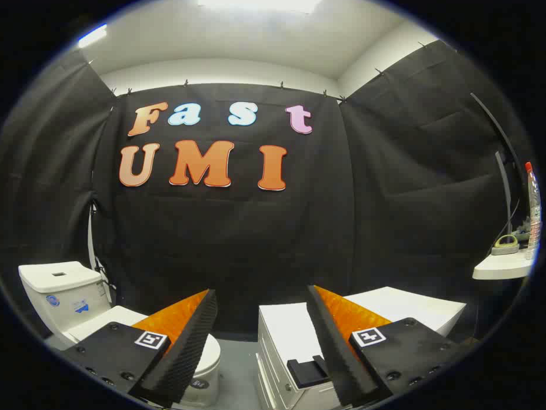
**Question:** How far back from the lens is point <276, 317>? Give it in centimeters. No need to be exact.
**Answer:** Maybe 41 centimeters.

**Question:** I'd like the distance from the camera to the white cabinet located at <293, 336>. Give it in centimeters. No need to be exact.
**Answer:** Maybe 31 centimeters.

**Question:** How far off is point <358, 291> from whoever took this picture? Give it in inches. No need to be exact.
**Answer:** Close to 43 inches.

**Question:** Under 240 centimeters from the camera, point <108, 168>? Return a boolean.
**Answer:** True

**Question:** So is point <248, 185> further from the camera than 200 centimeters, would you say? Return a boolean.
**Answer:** False

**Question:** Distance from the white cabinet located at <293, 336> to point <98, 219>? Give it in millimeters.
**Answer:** Looks like 1615 millimeters.

